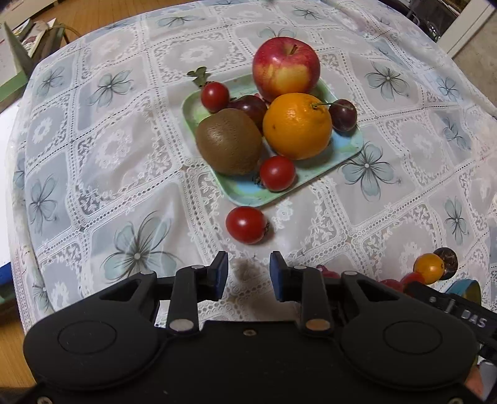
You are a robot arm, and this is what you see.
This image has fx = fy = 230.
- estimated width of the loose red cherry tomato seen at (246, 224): 3.5cm.
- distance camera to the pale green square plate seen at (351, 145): 25.6cm.
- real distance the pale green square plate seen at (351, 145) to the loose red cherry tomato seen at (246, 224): 16.5cm.
